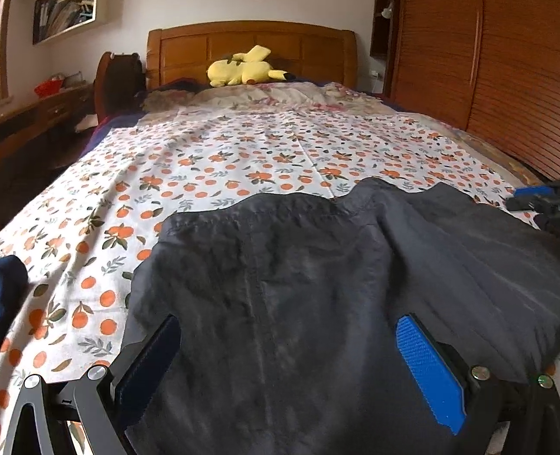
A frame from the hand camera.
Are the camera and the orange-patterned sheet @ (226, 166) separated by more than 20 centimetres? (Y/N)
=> Y.
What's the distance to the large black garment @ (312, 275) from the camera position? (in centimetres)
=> 22.1 centimetres.
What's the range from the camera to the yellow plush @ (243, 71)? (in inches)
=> 55.3 inches.
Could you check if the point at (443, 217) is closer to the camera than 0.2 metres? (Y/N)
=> N.
